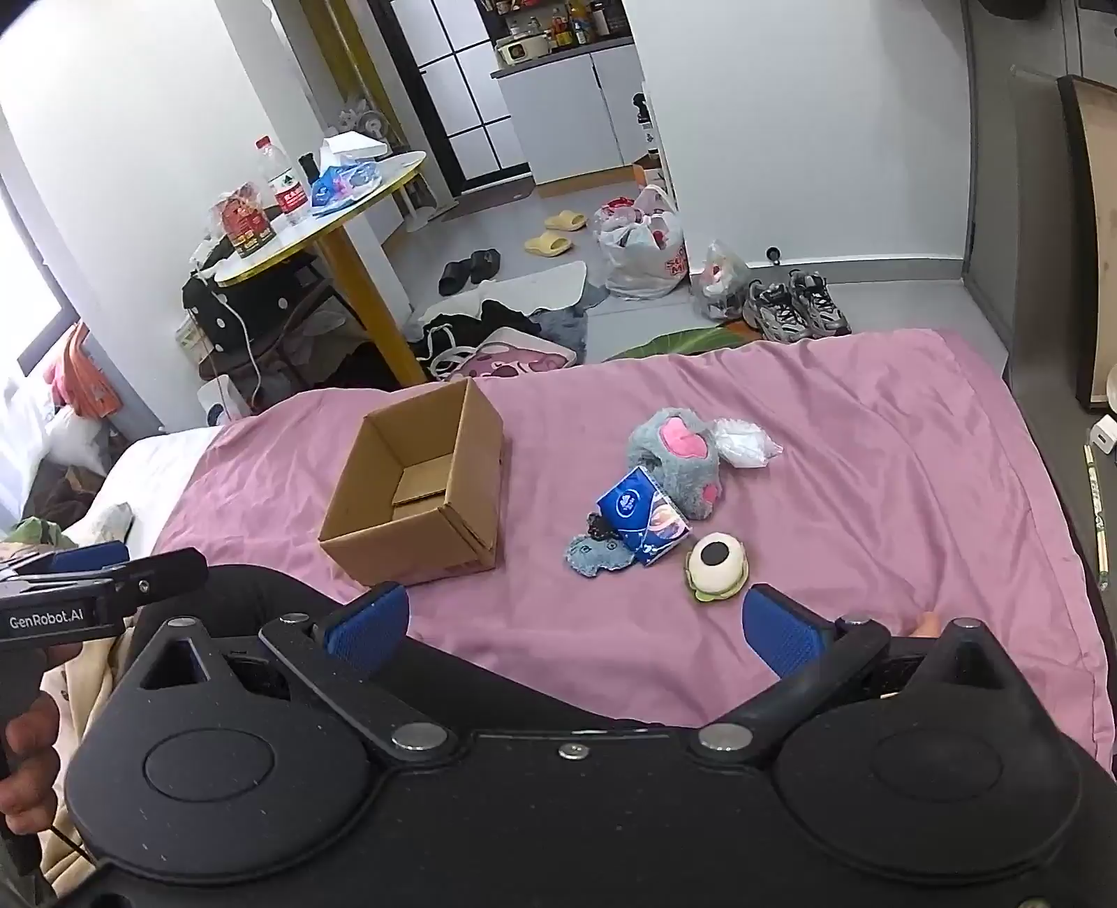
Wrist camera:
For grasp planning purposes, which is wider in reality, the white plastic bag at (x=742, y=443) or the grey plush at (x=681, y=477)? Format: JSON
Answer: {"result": "grey plush"}
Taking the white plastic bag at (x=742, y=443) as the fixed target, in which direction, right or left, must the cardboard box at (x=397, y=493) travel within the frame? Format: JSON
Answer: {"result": "right"}
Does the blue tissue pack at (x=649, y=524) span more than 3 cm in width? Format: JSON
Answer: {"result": true}
